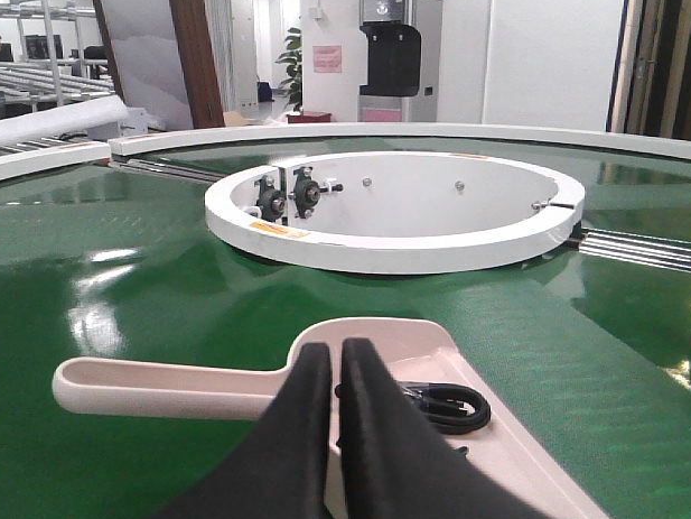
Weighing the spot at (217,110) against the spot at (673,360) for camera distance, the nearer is the spot at (673,360).
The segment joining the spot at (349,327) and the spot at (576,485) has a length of 184 millimetres.
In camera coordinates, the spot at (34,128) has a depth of 1593 millimetres.
